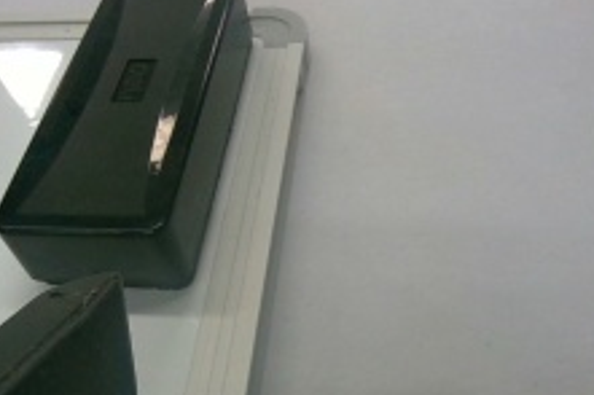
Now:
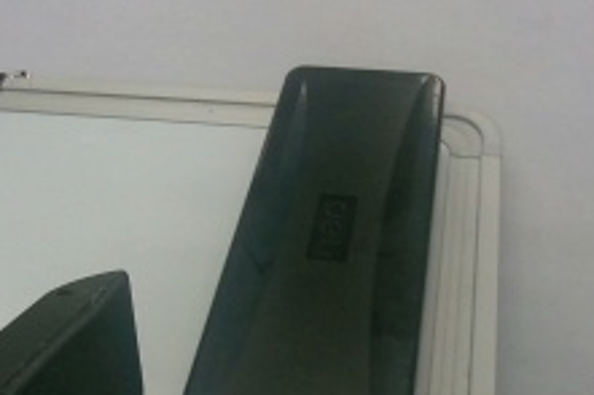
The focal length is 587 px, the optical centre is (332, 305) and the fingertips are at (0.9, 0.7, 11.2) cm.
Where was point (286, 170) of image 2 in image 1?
[103, 45]
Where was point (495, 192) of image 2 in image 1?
[296, 67]
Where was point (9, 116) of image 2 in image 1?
out of view
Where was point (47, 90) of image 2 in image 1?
out of view
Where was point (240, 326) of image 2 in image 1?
[52, 148]
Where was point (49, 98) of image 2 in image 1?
out of view
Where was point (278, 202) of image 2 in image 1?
[93, 66]
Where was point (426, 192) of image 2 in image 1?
[213, 49]
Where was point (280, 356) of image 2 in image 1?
[82, 164]
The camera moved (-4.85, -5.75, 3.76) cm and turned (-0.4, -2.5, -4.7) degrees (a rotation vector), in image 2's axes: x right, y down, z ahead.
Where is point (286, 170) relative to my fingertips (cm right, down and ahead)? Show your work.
In image 1: (103, 45)
Lens distortion: small
Without the rotation = (103, 45) rotated by (0.4, 2.5, 4.7) degrees = (153, 27)
Shift in y = 27 - 170 = -143 px
Pixels from centre = 27 - 305 = -278 px
Depth = (focal length · move down - pixels from centre · move ahead) / shift = (587 · (-5.75) - (-278) · 3.76) / (-143) = (-3375.25 - (-1045.28)) / (-143) = -2329.97 / (-143) = 16.3 cm
Right of the camera = (x - centre x) · depth / focal length = (286 - 332) · 16.3 / 587 = -1.3 cm
Down from the camera = (y - centre y) · depth / focal length = (170 - 305) · 16.3 / 587 = -3.7 cm
From the fingertips = (right, down, depth) - fingertips = (-1.3, -3.7, 16.3) - (0.9, 0.7, 11.2) = (-2.2, -4.4, 5.1) cm
Between the fingers? no
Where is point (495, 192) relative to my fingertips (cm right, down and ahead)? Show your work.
In image 1: (296, 67)
Lens distortion: small
Without the rotation = (296, 67) rotated by (0.4, 2.5, 4.7) degrees = (341, 61)
Shift in x = 341 - 495 = -154 px
Pixels from centre = 341 - 332 = 9 px
Depth = (focal length · move right - pixels from centre · move ahead) / shift = (587 · (-4.85) - 9 · 3.76) / (-154) = (-2846.95 - 33.84) / (-154) = -2880.79 / (-154) = 18.7 cm
Right of the camera = (x - centre x) · depth / focal length = (495 - 332) · 18.7 / 587 = 5.2 cm
Down from the camera = (y - centre y) · depth / focal length = (192 - 305) · 18.7 / 587 = -3.6 cm
From the fingertips = (right, down, depth) - fingertips = (5.2, -3.6, 18.7) - (0.9, 0.7, 11.2) = (4.3, -4.3, 7.5) cm
Between the fingers? no
